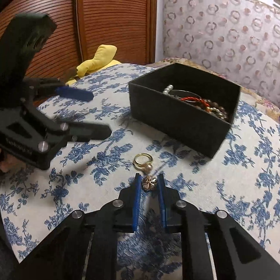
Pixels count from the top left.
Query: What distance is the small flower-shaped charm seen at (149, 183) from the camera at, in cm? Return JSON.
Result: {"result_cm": 12.2}
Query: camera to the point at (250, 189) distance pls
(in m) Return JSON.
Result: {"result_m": 0.106}
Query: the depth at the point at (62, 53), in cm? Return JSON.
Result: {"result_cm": 58.6}
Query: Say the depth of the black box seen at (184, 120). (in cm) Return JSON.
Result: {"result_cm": 13.2}
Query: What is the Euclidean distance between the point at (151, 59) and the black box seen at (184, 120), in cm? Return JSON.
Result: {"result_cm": 140.1}
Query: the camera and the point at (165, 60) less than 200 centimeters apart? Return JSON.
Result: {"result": true}
